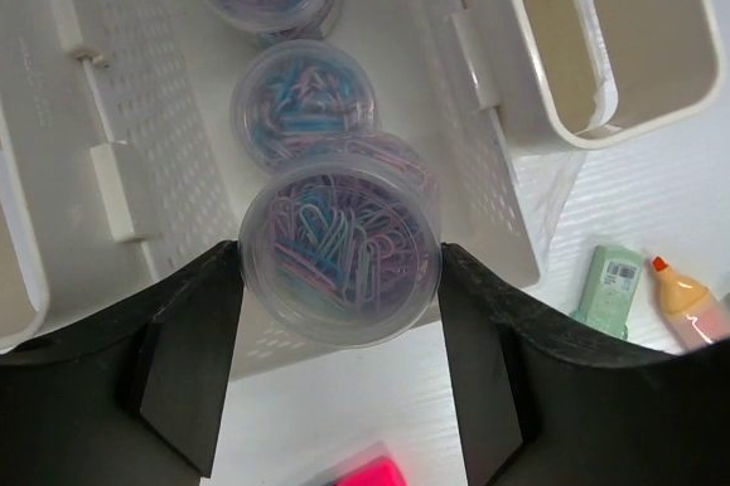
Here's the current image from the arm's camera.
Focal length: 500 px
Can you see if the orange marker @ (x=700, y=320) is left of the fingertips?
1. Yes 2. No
2.
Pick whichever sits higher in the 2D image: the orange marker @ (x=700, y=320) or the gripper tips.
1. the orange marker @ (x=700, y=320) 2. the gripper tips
2.
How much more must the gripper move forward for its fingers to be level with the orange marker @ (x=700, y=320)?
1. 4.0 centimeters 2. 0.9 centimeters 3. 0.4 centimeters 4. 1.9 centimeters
4.
